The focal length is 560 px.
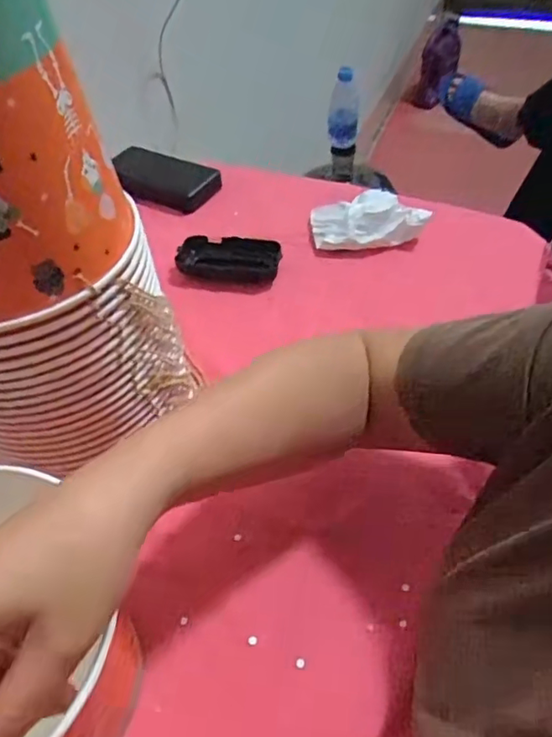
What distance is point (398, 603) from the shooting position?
380 millimetres

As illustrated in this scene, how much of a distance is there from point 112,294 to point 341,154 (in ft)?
4.091

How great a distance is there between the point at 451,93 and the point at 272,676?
173.5cm

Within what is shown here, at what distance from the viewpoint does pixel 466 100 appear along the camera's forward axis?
1.669 m

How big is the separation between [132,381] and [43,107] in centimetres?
17.1

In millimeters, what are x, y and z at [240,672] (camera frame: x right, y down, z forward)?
(-23, 193, 359)

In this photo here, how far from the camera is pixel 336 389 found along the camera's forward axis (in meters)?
0.350

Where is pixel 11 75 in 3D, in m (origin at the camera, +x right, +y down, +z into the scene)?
(-0.113, -0.125, 0.242)

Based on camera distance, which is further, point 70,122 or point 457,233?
point 457,233

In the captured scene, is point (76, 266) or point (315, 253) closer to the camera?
point (76, 266)

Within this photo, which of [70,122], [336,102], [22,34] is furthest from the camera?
[336,102]

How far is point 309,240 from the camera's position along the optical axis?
0.642m

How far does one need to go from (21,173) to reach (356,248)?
1.388 ft

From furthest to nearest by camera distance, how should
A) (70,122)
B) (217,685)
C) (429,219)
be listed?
(429,219)
(217,685)
(70,122)

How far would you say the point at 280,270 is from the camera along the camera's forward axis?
0.610 meters

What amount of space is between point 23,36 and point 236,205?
53.9cm

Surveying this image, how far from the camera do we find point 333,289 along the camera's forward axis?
0.664 metres

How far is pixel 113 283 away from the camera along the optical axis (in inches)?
12.52

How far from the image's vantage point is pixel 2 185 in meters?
0.255

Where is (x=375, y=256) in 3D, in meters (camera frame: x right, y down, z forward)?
(0.111, -0.125, 0.632)

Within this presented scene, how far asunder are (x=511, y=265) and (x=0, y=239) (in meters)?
0.587

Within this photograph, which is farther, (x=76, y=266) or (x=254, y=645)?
(x=254, y=645)

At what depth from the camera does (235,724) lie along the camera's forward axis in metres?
0.344
